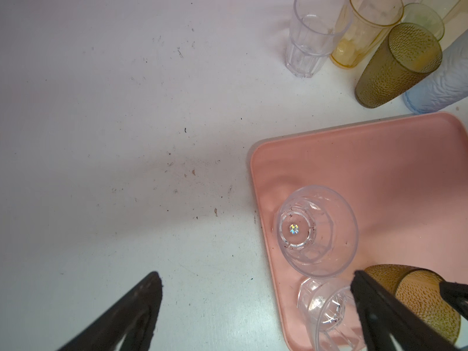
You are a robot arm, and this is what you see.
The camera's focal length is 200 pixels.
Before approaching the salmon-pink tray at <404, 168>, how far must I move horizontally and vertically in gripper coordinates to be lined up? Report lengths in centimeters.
Right: 24 cm / down: 5 cm.
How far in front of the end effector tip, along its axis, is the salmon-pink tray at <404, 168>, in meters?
Around 0.22 m.
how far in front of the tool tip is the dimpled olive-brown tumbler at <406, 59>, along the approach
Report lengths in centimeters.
Around 25 cm.
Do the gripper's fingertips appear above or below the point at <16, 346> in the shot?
Above.
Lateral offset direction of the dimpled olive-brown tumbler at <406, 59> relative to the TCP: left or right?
Right.
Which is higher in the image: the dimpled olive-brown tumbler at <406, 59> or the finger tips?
The dimpled olive-brown tumbler at <406, 59>.
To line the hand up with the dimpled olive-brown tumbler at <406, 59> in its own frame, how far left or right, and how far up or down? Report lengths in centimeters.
Right: 21 cm / up: 10 cm.
